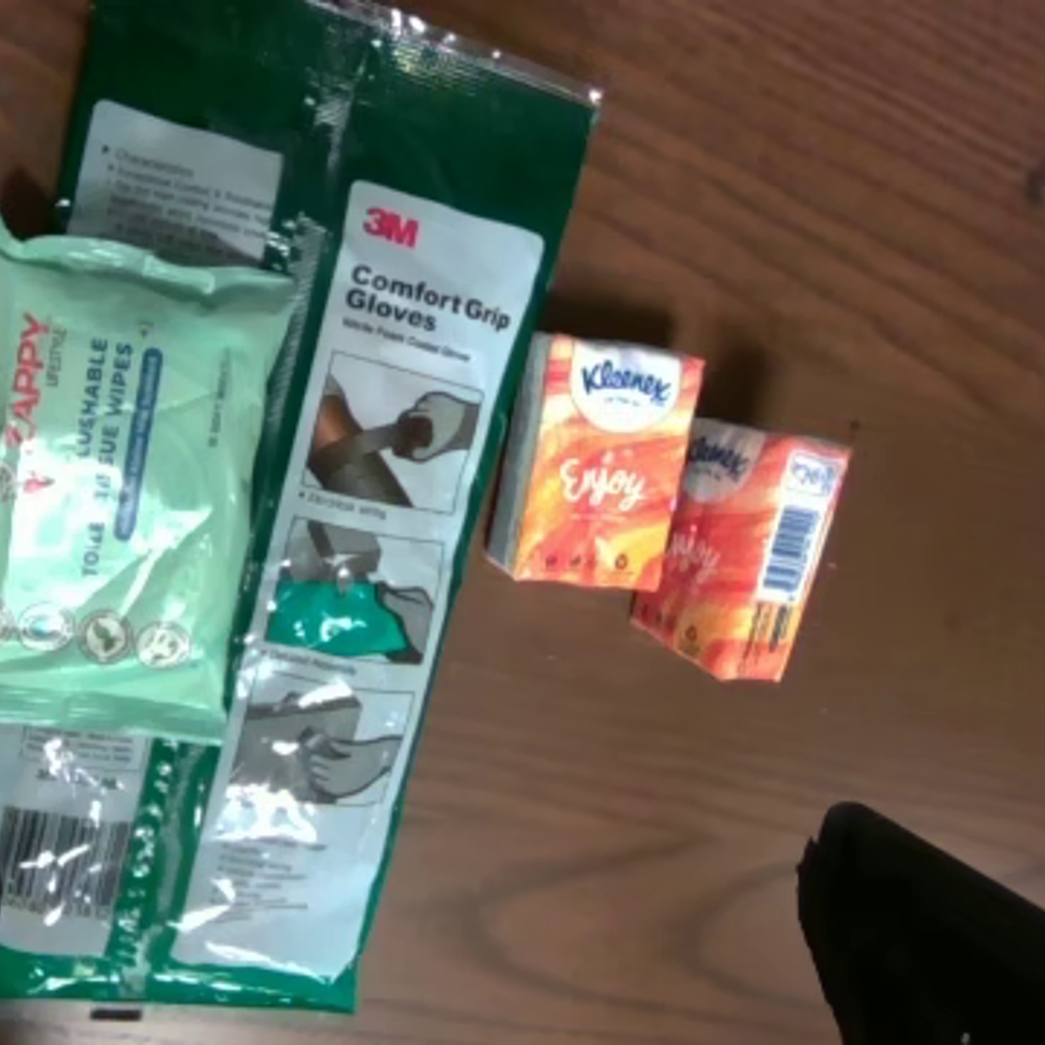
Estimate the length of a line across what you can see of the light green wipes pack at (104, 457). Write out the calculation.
True size ≈ 12.4 cm
Endpoints: (58, 723), (140, 251)
Size in the image = √((140 - 58)² + (723 - 251)²) = 479 px
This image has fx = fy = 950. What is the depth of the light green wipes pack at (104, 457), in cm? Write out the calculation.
Depth = focal length × true size / size in the image = 950 × 12.4 / 479 = 24.6 cm
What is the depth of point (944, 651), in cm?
37.2
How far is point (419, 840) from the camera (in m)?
0.32
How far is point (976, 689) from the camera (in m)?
0.38
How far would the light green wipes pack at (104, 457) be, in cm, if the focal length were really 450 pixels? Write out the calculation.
Depth = focal length × true size / size in the image = 450 × 12.4 / 479 = 11.6 cm
